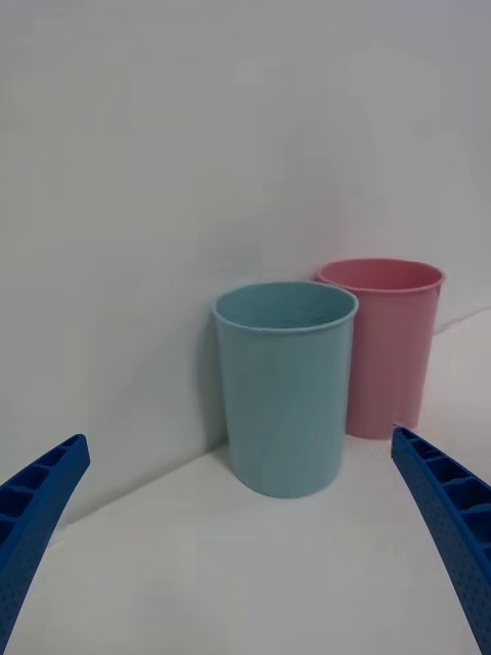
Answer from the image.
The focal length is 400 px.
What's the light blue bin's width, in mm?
143 millimetres
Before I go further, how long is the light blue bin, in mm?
265 millimetres
